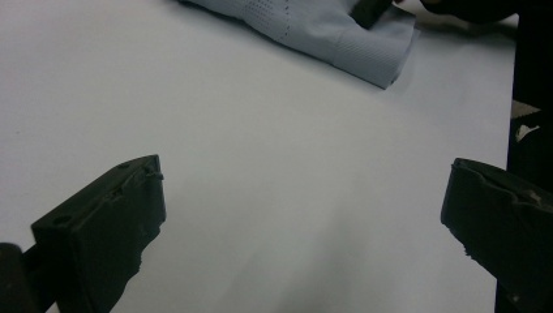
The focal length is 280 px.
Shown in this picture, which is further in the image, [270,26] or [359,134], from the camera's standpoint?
[270,26]

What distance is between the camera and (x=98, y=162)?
0.17 meters

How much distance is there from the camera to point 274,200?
0.550ft

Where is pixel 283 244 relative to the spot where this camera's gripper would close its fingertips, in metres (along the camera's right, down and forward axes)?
(-0.006, 0.039, 0.037)

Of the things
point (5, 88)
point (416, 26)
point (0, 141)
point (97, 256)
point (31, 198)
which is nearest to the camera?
point (97, 256)

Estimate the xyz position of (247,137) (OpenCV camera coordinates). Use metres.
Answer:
(-0.021, -0.013, 0.197)

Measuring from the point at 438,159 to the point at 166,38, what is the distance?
0.840 feet

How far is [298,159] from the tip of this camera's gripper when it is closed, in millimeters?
77

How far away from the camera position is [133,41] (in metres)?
0.26

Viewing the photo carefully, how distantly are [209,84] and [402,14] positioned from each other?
0.20 meters

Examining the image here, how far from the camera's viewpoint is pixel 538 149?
0.754ft

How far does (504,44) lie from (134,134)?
0.42m

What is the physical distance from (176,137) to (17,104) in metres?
0.11

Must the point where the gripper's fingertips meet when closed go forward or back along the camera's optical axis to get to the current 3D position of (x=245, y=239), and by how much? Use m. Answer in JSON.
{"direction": "forward", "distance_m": 0.036}

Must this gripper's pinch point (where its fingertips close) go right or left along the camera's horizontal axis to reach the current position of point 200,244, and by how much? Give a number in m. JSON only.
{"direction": "left", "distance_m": 0.049}

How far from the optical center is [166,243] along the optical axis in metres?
0.14

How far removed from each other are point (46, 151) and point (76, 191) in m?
0.04

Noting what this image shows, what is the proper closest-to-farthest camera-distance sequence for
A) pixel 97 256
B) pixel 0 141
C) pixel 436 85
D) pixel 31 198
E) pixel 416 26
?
pixel 97 256 → pixel 31 198 → pixel 0 141 → pixel 436 85 → pixel 416 26

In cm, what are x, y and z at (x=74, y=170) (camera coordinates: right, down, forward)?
(-11.8, 0.8, 16.4)

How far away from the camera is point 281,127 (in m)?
0.21

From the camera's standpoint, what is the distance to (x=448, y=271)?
0.496 feet

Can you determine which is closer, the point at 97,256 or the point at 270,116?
the point at 97,256

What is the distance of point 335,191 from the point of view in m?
0.18

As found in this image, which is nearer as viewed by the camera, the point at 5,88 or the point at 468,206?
the point at 468,206

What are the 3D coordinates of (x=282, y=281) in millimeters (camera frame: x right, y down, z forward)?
(3, 61, 139)

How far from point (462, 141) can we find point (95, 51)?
31.1 centimetres

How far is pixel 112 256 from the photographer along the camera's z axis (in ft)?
0.22
